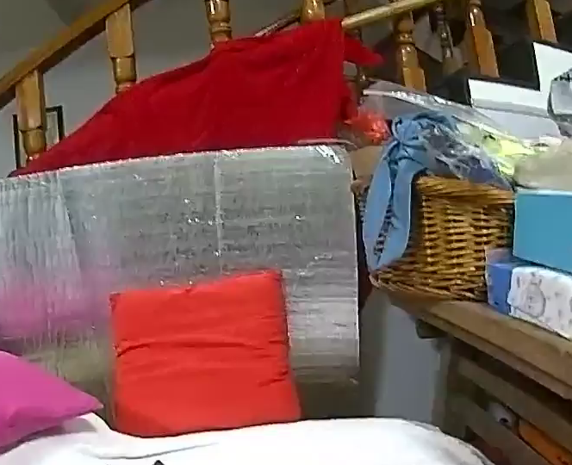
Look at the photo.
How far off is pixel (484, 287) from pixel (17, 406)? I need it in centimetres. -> The distance separating pixel (17, 406) and pixel (484, 287) is roughly 82.3 cm.
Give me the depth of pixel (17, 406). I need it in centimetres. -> Looking through the camera, pixel (17, 406) is about 74.6 cm away.
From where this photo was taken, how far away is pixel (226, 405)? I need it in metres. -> The depth of pixel (226, 405) is 1.039 m.
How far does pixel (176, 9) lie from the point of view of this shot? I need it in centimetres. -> The depth of pixel (176, 9) is 431.0 cm.
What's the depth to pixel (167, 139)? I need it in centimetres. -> The estimated depth of pixel (167, 139) from the camera is 125.4 cm.
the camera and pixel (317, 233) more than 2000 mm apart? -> no
